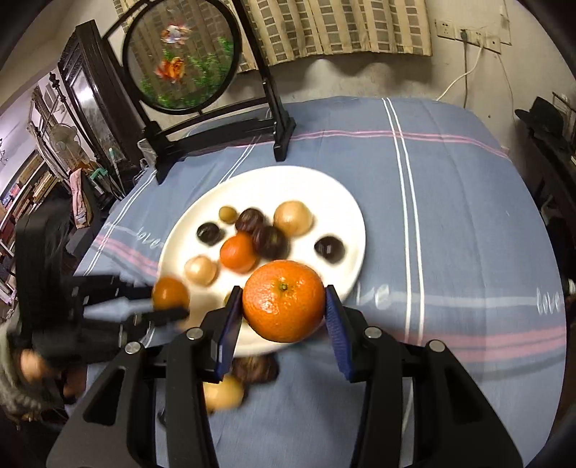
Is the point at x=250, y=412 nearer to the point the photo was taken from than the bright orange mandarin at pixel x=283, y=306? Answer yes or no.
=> no
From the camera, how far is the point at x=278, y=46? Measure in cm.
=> I'd estimate 63.8 centimeters.
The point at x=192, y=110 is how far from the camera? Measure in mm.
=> Roughly 406 millimeters from the viewpoint.
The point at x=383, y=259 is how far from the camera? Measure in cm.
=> Roughly 21.4 centimeters from the viewpoint.
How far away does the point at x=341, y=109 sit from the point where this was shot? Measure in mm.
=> It's 437 millimeters away.
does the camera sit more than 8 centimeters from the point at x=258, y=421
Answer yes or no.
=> yes
